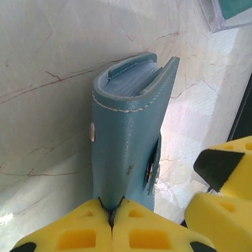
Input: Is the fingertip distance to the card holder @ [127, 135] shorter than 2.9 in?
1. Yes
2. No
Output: 1
